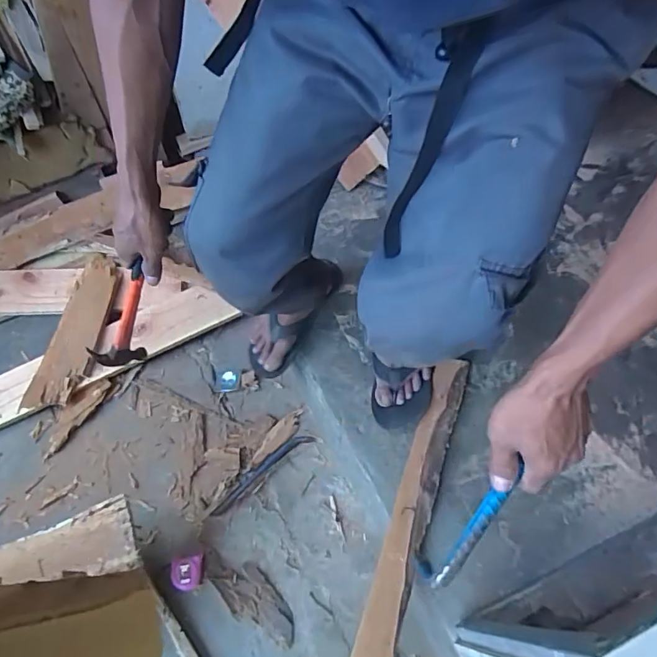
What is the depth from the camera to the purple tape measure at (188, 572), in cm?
89.9
